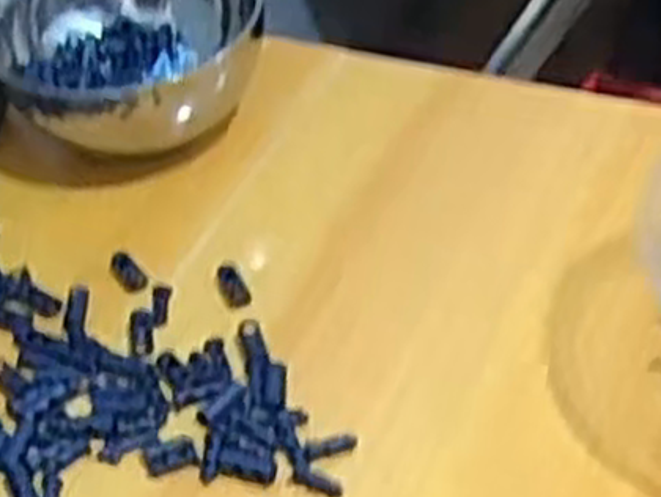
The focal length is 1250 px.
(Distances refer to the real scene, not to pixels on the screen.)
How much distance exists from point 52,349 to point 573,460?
0.183 m

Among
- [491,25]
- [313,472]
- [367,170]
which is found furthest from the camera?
[491,25]

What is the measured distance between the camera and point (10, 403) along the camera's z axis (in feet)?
1.379

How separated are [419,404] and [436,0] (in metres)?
1.198

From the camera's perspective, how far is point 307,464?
39.2cm

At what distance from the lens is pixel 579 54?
4.582ft

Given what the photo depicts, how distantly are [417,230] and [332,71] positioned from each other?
0.379 ft

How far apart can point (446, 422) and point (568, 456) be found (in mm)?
40

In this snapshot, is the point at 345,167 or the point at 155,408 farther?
the point at 345,167

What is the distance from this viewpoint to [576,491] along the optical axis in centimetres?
38.1

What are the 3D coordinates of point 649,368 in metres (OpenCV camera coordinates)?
(0.104, 0.040, 0.414)

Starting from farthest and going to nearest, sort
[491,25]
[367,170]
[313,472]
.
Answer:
[491,25] > [367,170] > [313,472]

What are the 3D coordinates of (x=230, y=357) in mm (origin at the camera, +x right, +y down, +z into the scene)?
(-34, 38, 427)

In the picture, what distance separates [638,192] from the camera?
47.0 cm

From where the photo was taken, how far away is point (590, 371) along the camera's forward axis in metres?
0.414

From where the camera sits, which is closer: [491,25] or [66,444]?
[66,444]

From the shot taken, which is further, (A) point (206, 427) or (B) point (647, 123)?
(B) point (647, 123)

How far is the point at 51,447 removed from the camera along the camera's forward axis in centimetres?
40.6

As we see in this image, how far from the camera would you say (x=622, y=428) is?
0.396 m

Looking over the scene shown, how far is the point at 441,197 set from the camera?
48.4 centimetres

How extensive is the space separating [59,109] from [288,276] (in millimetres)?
111

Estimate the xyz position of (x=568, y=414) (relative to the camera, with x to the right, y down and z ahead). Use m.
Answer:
(0.076, 0.053, 0.401)

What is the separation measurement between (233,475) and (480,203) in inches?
6.01
